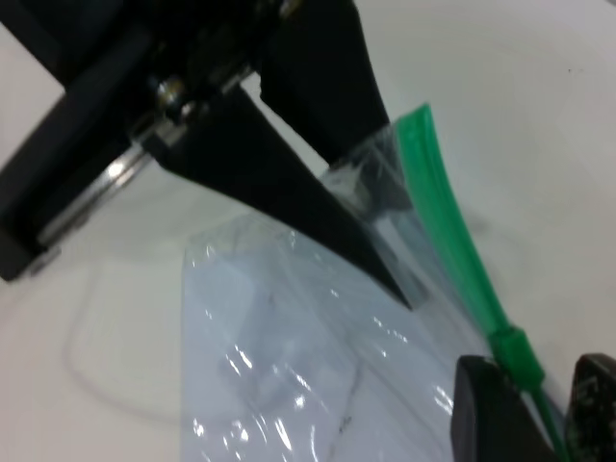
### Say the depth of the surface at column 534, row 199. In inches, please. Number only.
10.8

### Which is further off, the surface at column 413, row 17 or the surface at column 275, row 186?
surface at column 413, row 17

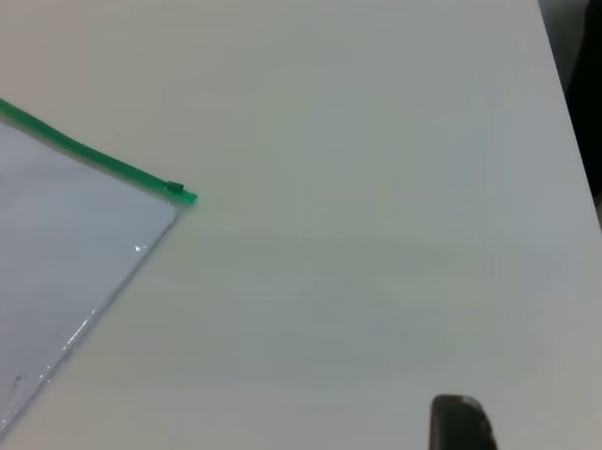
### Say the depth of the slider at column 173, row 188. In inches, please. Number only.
20.2

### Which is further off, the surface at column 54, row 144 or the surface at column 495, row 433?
surface at column 54, row 144

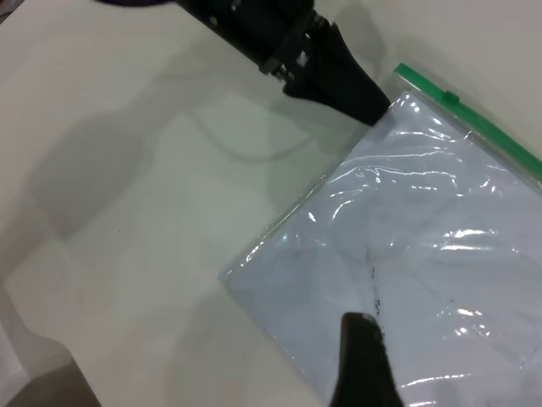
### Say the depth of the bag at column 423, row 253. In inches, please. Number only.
13.6

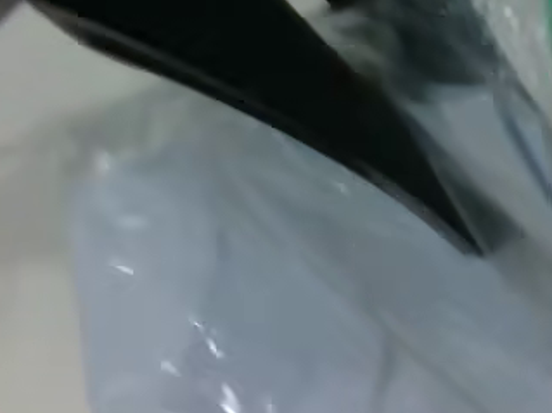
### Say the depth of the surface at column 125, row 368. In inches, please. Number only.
12.3

